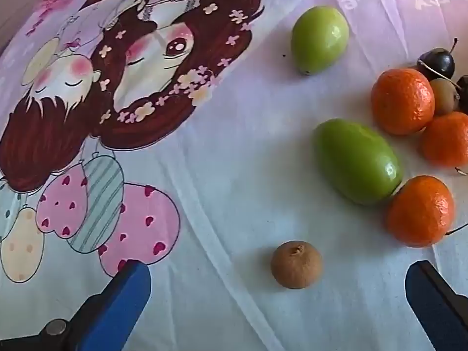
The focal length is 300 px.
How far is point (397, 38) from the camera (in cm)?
20.0
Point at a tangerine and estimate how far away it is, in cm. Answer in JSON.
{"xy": [401, 95], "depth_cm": 15.4}
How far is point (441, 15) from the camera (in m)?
0.205
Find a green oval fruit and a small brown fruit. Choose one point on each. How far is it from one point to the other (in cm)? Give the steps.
Green oval fruit: at (355, 159), depth ≈ 14.7 cm
Small brown fruit: at (295, 265), depth ≈ 14.1 cm
Difference in the image plane ≈ 6.0 cm
Depth difference = 14.7 - 14.1 = 0.6 cm
Distance = √(difference in the image plane² + depth difference²) = √(6.0² + 0.6²) = 6.0 cm
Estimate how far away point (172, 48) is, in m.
0.228
